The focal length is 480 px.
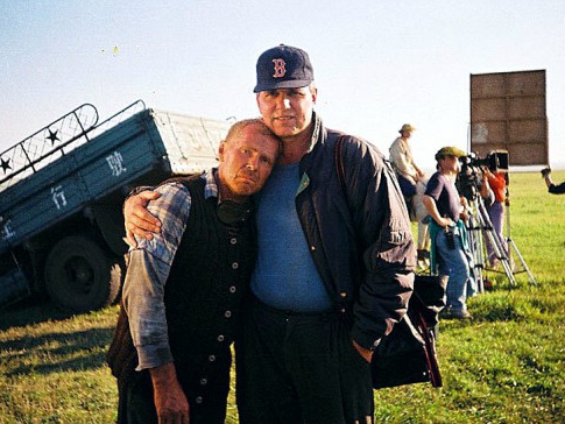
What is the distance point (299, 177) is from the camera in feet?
7.39

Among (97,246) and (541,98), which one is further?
(541,98)

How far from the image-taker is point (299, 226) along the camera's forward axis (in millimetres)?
2209

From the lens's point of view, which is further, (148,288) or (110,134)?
(110,134)

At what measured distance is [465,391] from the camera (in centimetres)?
438

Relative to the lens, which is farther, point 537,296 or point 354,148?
point 537,296

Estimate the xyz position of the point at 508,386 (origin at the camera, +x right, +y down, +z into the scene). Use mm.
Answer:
(2023, 1563, 4502)

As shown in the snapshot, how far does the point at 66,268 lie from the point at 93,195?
56.5 inches

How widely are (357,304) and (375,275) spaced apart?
16 cm

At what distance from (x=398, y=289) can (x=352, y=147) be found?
2.18 ft

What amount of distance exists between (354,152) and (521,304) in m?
5.50

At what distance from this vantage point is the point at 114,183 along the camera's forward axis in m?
7.06

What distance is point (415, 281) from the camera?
8.08 ft

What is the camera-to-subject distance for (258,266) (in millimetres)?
2310

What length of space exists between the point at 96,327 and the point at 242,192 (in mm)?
5396

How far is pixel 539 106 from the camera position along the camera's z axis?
9787 millimetres

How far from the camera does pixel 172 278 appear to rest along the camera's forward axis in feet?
6.94

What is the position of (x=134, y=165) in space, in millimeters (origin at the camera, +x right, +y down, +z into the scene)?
(-2160, -672, 6940)

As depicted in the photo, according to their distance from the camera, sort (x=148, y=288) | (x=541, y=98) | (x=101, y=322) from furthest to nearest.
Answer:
(x=541, y=98)
(x=101, y=322)
(x=148, y=288)

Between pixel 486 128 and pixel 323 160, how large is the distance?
878 cm

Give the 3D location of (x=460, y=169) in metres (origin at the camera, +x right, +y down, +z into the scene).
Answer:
(2.69, -0.65, 7.50)

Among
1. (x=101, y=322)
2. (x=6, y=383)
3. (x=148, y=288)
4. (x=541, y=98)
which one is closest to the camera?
(x=148, y=288)

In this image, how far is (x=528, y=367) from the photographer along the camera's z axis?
16.0 feet
